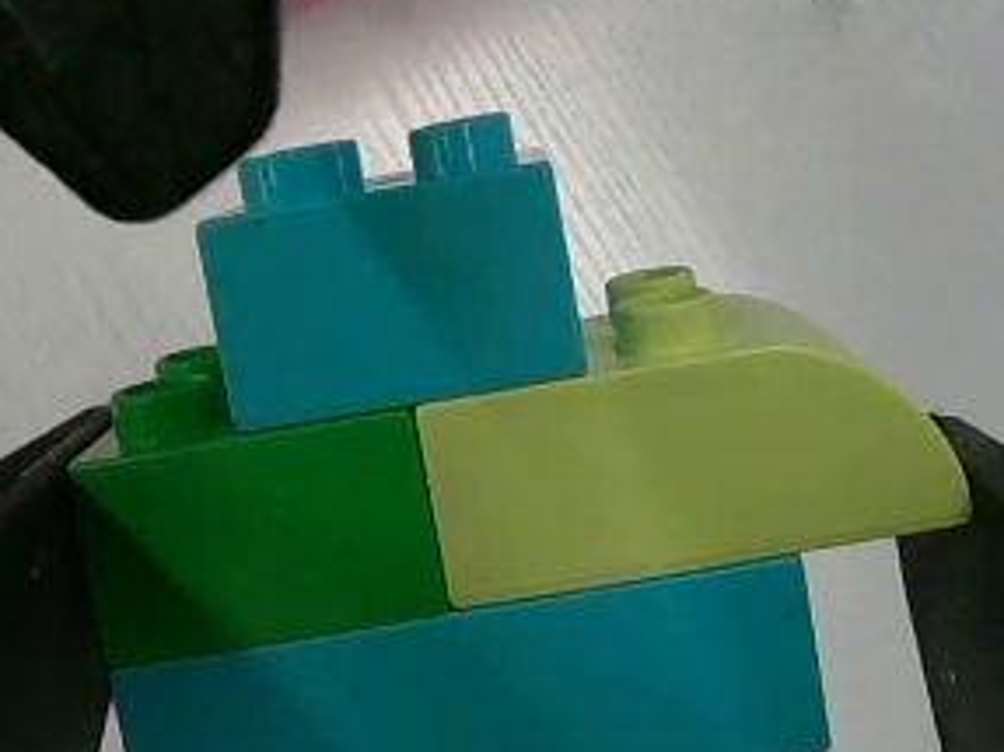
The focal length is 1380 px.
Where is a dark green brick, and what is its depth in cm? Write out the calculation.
Pixel: (229, 536)
Edges: (78, 524), (420, 464)
Size in the image = √((420 - 78)² + (524 - 464)²) = 347 px
True size ≈ 3.1 cm
Depth = focal length · true size / size in the image = 1380 · 3.1 / 347 = 12.3 cm
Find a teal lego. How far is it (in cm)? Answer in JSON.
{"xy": [641, 683], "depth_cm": 12.3}
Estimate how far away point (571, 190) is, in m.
0.387
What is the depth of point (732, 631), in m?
0.123
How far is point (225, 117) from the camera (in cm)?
7.9
